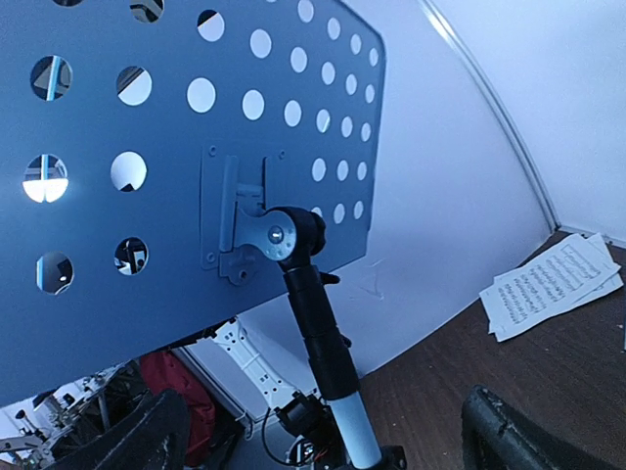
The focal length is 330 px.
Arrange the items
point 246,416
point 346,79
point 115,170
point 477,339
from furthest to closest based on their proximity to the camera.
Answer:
point 246,416
point 477,339
point 346,79
point 115,170

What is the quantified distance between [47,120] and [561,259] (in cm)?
85.0

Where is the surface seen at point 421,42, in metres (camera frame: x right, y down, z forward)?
(0.250, -0.460, 0.687)

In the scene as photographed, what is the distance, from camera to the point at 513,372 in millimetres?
478

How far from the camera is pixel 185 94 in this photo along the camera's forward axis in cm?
15.4

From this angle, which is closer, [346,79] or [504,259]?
[346,79]

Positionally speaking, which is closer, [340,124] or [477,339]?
[340,124]

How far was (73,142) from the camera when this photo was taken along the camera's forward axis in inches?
4.41

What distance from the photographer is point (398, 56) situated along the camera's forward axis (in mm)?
691

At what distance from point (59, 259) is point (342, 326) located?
726 millimetres

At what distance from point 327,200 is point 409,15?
67.4cm

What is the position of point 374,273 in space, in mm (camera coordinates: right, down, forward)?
(132, 96, 770)

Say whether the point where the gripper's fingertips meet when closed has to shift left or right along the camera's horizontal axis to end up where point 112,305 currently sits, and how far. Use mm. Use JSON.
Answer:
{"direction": "left", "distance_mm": 105}

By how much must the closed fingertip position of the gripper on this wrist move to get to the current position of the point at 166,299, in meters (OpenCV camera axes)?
(-0.088, -0.017, 0.081)

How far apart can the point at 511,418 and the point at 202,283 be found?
0.176 meters

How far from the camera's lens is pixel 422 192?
74.5cm

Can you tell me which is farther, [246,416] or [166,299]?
[246,416]

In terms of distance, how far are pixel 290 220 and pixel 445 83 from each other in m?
0.709

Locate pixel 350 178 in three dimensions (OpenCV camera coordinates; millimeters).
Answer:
(31, -51, 309)

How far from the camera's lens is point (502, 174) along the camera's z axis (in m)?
0.745

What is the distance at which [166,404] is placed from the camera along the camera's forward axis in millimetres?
81

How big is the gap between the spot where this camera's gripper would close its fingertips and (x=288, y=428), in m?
0.567

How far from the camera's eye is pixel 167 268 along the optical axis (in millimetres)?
170

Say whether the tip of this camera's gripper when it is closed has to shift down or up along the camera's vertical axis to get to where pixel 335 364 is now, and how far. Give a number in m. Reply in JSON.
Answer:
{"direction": "down", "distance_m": 0.020}

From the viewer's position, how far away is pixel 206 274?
19.5 cm

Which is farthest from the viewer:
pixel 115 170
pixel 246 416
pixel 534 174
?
pixel 246 416

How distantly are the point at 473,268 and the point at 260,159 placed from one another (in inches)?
28.64
